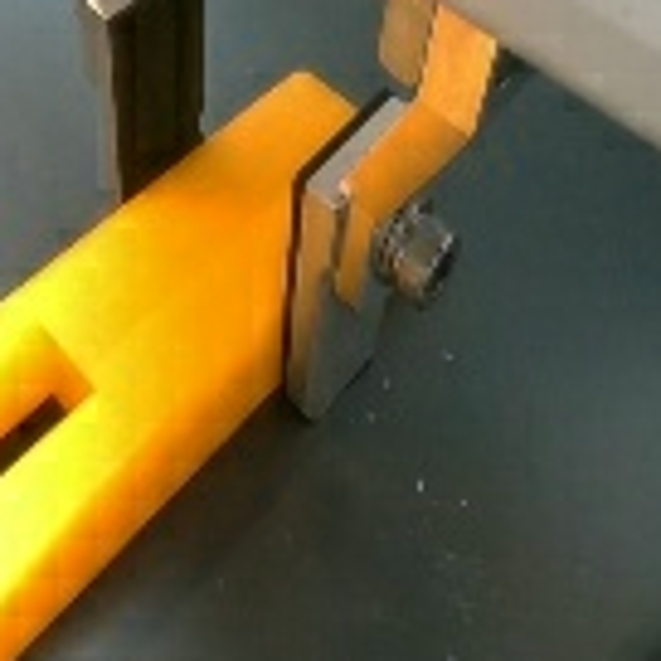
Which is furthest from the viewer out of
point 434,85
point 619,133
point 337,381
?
point 619,133

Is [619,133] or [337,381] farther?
[619,133]

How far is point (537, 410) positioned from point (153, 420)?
0.07 m

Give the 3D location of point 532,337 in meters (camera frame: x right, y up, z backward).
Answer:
(0.039, -0.002, -0.159)

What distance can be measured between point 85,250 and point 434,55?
0.07 metres

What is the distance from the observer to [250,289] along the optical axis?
13.8cm

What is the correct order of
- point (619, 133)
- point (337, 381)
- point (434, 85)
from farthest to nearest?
point (619, 133)
point (337, 381)
point (434, 85)

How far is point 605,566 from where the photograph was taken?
0.13 m

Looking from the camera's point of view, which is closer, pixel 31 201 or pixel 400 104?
pixel 400 104

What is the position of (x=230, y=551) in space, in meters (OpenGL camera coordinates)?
(-0.016, -0.027, -0.123)

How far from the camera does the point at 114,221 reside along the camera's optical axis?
142 millimetres

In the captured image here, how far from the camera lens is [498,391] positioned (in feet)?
0.49

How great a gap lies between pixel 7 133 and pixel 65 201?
0.076 feet

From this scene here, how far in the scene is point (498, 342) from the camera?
15.7cm

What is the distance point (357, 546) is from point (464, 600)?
18mm

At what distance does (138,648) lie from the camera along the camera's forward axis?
112mm

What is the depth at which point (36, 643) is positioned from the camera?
10.9cm

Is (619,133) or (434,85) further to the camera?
(619,133)

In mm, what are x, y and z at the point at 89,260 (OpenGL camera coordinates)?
(-44, 10, -136)

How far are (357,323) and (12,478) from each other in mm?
61

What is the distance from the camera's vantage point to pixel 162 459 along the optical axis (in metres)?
0.12

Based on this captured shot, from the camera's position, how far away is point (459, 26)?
113 millimetres
